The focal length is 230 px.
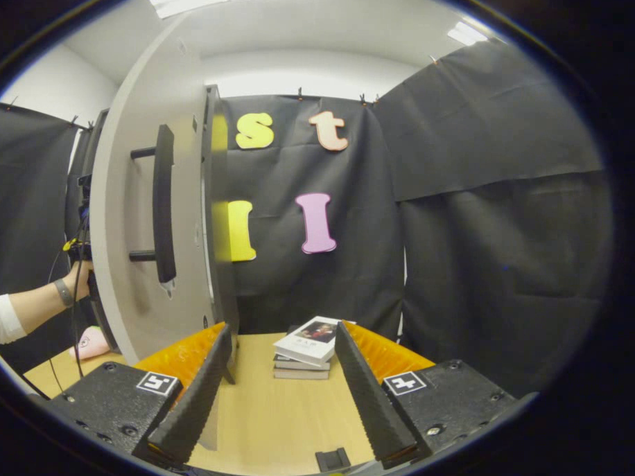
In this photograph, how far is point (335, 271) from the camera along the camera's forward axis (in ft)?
2.847

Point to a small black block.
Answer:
(332, 460)

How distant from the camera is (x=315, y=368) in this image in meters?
0.554

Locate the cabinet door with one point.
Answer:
(134, 262)

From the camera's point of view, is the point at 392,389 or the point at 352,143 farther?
the point at 352,143

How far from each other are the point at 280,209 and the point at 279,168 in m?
0.207

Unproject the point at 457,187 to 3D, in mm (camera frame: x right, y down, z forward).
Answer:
(462, -182, 599)

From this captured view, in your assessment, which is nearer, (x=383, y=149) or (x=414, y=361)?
(x=414, y=361)

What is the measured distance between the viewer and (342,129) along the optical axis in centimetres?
88.0

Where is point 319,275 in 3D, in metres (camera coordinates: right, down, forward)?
(0.009, 0.168, 0.868)

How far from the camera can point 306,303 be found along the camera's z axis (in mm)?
865

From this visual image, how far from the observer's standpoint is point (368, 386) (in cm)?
7.5

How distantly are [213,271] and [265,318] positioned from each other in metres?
0.533

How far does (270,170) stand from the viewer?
2.900 feet

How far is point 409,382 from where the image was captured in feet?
0.220

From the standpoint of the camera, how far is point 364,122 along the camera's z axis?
882 millimetres

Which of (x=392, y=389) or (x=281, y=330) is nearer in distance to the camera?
(x=392, y=389)

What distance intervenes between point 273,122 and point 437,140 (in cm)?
70.4

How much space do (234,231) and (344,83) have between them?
1049mm

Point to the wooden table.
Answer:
(266, 415)
